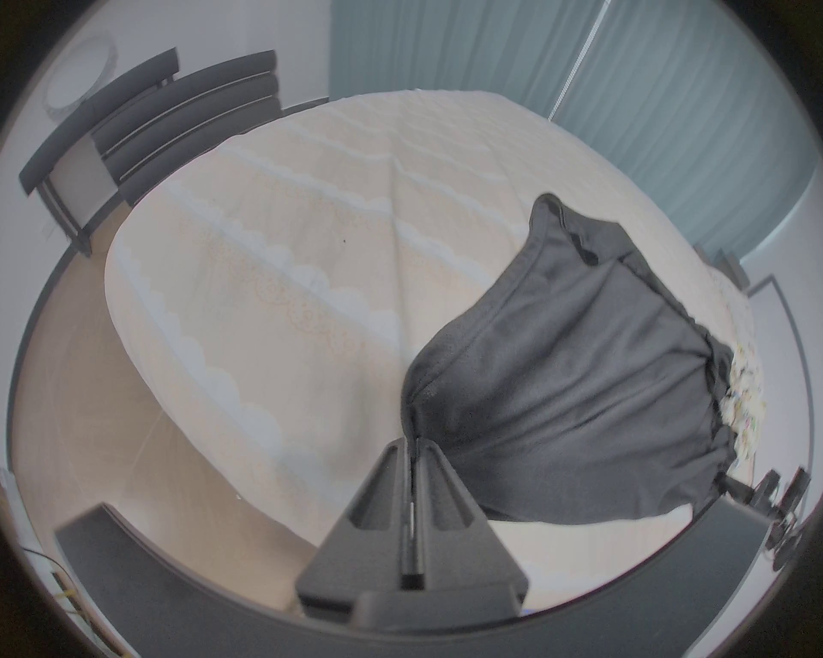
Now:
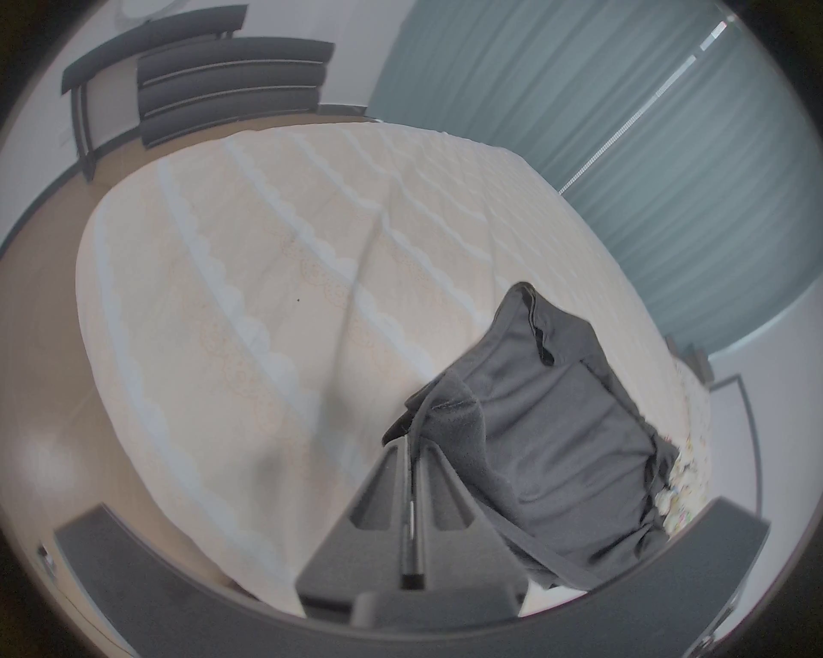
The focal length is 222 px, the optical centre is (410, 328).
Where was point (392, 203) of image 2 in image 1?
[398, 151]
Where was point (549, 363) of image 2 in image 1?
[593, 262]
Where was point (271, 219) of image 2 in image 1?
[292, 188]
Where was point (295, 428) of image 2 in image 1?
[376, 349]
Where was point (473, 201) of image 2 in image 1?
[470, 138]
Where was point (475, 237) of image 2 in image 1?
[485, 165]
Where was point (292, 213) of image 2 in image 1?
[311, 179]
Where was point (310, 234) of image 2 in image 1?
[334, 190]
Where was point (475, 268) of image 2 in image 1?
[496, 189]
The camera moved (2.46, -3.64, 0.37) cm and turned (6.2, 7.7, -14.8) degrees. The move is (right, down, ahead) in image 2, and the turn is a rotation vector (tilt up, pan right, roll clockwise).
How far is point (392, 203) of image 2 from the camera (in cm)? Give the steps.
In image 1: (398, 151)
Lens distortion: too large to triangulate
Estimated depth ≈ 22.0 cm
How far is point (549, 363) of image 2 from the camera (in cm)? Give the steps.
In image 1: (593, 262)
Lens distortion: too large to triangulate
Estimated depth ≈ 20.7 cm
